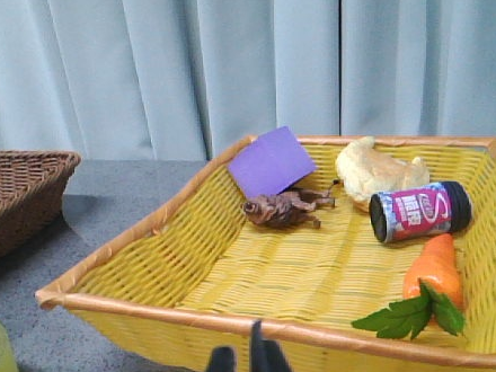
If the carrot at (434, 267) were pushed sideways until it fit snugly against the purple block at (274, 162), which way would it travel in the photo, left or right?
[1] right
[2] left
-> 2
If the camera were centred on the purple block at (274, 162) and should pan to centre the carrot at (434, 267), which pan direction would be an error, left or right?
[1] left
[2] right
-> 1
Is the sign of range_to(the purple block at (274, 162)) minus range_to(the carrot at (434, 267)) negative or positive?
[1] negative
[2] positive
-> 2
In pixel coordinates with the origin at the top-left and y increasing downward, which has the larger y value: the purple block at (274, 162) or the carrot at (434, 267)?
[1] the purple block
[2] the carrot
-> 2
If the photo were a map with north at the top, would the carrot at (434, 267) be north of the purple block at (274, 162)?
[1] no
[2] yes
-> 1
